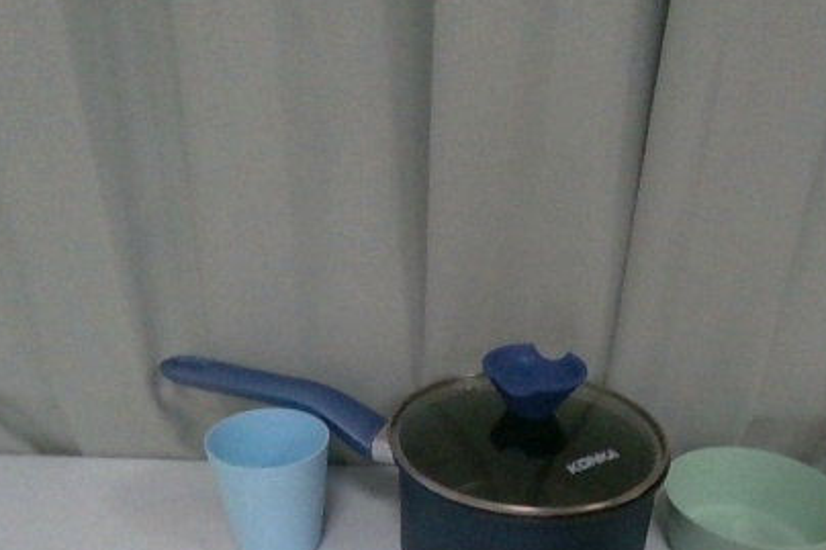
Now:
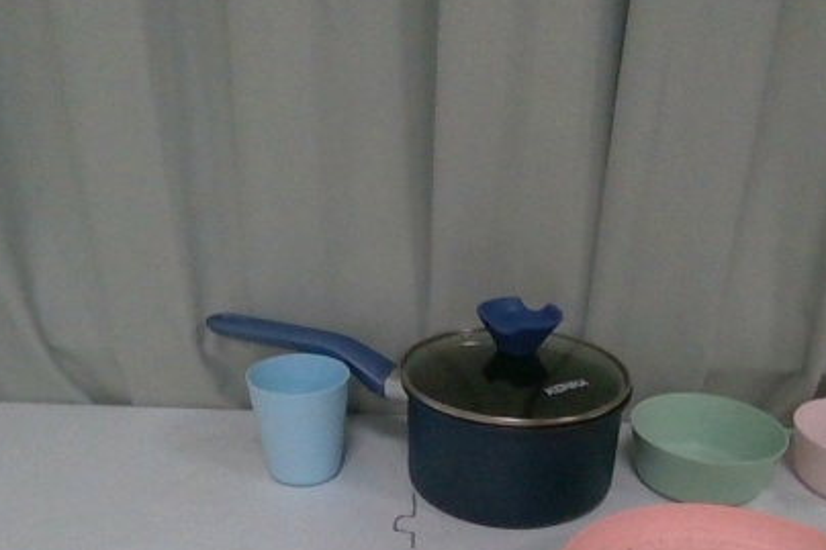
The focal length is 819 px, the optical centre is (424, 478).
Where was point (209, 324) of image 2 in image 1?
[164, 370]
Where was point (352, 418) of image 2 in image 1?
[335, 474]
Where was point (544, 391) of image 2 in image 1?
[566, 467]
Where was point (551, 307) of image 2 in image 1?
[571, 358]
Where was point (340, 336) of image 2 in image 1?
[318, 385]
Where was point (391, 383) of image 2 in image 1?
[380, 445]
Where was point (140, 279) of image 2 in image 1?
[78, 317]
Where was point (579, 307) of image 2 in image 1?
[603, 347]
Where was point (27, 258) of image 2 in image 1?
out of view
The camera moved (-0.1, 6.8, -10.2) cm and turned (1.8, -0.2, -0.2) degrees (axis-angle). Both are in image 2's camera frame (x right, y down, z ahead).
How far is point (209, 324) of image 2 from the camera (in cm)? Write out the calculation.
Same point in image 1: (164, 370)
Lens distortion: small
Without the rotation = (164, 370) rotated by (-1.8, 0.2, 0.2) degrees = (168, 395)
Parallax in y = 395 - 324 = 71 px
Pixels from centre = 395 - 478 = -83 px
Depth = (focal length * move down - pixels from centre * move ahead) / parallax = (819 * 6.8 - (-83) * (-10.2)) / 71 = (5569.2 - 846.6) / 71 = 4722.6 / 71 = 66.5 cm
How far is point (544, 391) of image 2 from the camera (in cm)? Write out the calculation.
Same point in image 1: (566, 467)
Lens distortion: small
Without the rotation = (566, 467) rotated by (-1.8, 0.2, 0.2) degrees = (569, 493)
Parallax in y = 493 - 391 = 102 px
Pixels from centre = 493 - 478 = 15 px
Depth = (focal length * move down - pixels from centre * move ahead) / parallax = (819 * 6.8 - 15 * (-10.2)) / 102 = (5569.2 - (-153)) / 102 = 5722.2 / 102 = 56.1 cm
